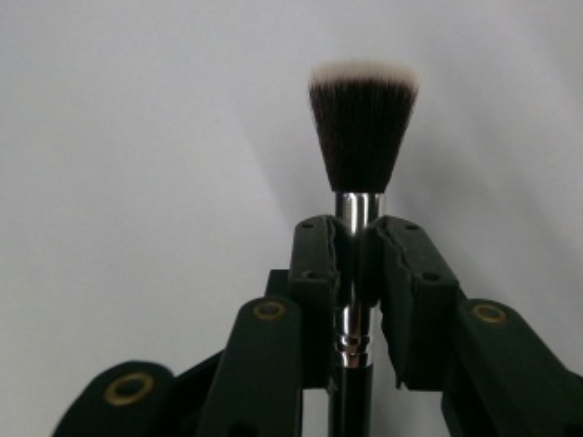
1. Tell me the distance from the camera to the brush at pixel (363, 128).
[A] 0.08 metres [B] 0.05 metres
[A] 0.08 metres
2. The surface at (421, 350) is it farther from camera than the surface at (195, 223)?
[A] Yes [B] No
[B] No
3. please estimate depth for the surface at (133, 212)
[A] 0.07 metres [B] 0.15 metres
[B] 0.15 metres
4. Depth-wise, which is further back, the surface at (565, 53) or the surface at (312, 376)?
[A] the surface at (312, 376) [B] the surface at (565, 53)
[B] the surface at (565, 53)
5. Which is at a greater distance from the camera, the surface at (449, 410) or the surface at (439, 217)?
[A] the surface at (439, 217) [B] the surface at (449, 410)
[A] the surface at (439, 217)
